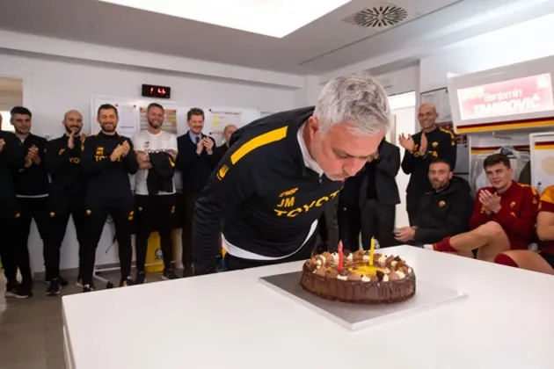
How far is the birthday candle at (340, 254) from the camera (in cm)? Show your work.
Edge pixels: (341, 240), (340, 272)
Actual span ~ 8.2 cm
Span in the image = sqrt((341 - 340)**2 + (272 - 240)**2) = 32 px
Focal length ~ 420 px
Depth = focal length * actual span / span in the image = 420 * 8.2 / 32 = 107.6 cm
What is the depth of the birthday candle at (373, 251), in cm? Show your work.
Edge pixels: (373, 237), (370, 265)
Actual span ~ 8.1 cm
Span in the image = sqrt((373 - 370)**2 + (265 - 237)**2) = 28 px
Depth = focal length * actual span / span in the image = 420 * 8.1 / 28 = 121.5 cm
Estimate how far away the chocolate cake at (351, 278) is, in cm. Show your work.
Edge pixels: (301, 272), (415, 281)
Actual span ~ 26.9 cm
Span in the image = sqrt((415 - 301)**2 + (281 - 272)**2) = 114 px
Depth = focal length * actual span / span in the image = 420 * 26.9 / 114 = 99.1 cm
